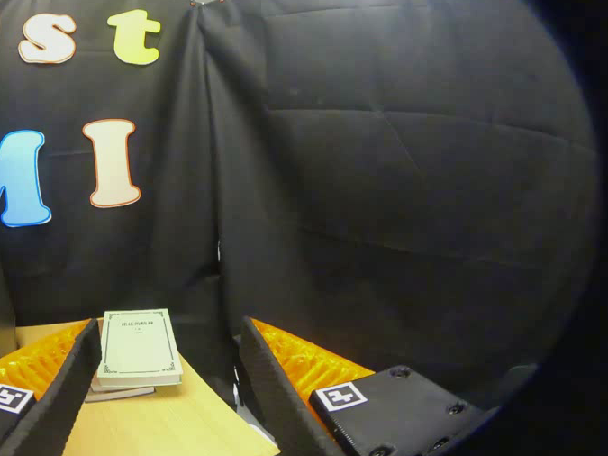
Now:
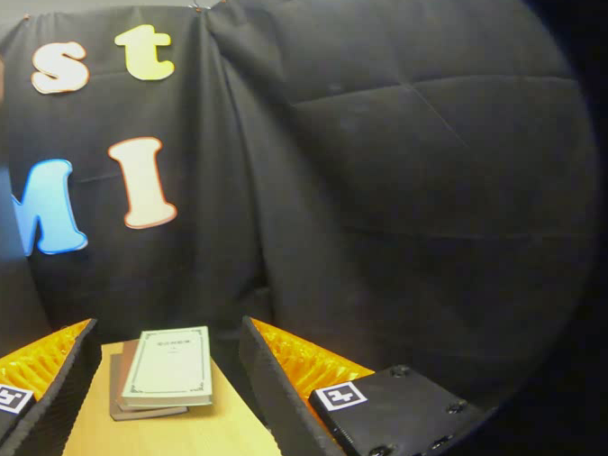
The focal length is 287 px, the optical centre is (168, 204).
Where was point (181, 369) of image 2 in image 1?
[149, 350]
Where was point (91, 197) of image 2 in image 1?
[59, 172]
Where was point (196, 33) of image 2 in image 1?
[186, 26]
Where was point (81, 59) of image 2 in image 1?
[70, 33]
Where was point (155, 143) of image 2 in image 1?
[129, 127]
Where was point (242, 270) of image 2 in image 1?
[195, 258]
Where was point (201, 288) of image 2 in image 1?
[155, 272]
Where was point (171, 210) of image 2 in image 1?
[136, 193]
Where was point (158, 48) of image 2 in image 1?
[148, 34]
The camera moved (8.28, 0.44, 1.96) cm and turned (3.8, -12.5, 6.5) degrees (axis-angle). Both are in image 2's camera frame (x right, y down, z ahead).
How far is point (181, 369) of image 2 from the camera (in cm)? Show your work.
Match in image 1: (149, 350)
Lens distortion: too large to triangulate
Estimated depth ~ 46.1 cm
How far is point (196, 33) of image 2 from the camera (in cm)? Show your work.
Match in image 1: (186, 26)
Lens distortion: too large to triangulate
Estimated depth ~ 95.9 cm
